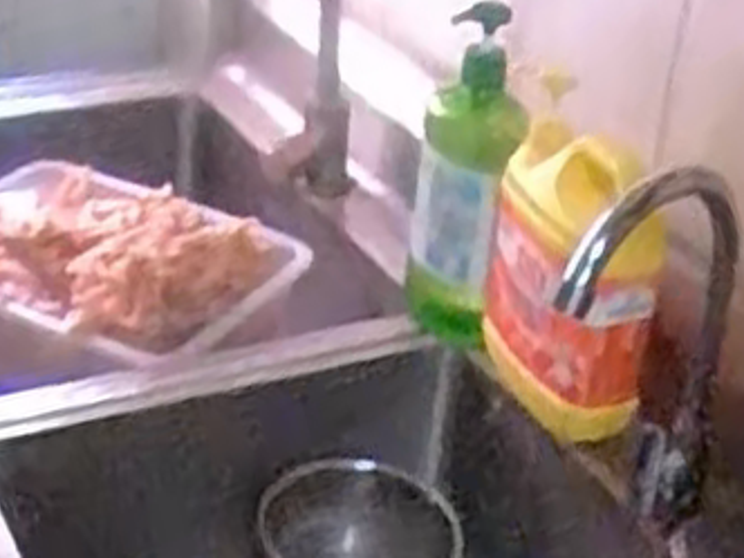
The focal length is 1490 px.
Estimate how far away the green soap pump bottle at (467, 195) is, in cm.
118.7
